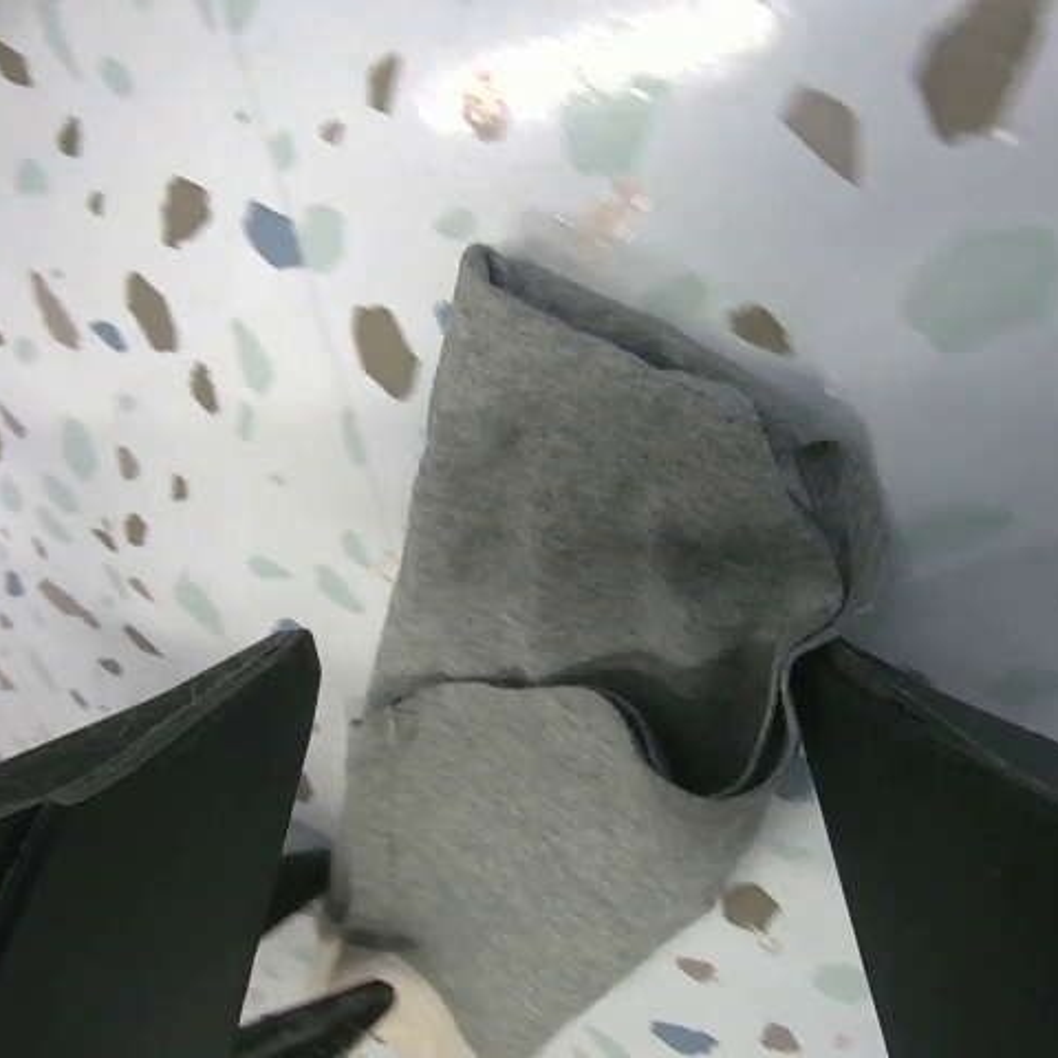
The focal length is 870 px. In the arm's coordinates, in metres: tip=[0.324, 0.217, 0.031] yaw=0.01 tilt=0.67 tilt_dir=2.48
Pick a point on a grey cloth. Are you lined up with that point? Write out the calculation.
Grey cloth: pixel (642, 527)
Where the gripper would land, going straight down: (603, 599)
Error right in the picture ≈ 0.007 m
Error up in the picture ≈ 0.018 m
Picture right, in the arm's axes = (cos(yaw), sin(yaw)) = (cos(0.01), sin(0.01)) = (1.000, 0.010)
Picture up, in the arm's axes = (-sin(yaw), cos(yaw)) = (-0.010, 1.000)
Move = error right · picture right + error up · picture up = 0.007 · (1.000, 0.010) + 0.018 · (-0.010, 1.000) = (0.007, 0.018) m
Goal = tip + move = (0.324, 0.217) + (0.007, 0.018) = (0.331, 0.235) m
Length of the move = √(0.007² + 0.018²) = 0.019 m
Lined up (within 0.02 m)? 0.019 < 0.02, so yes
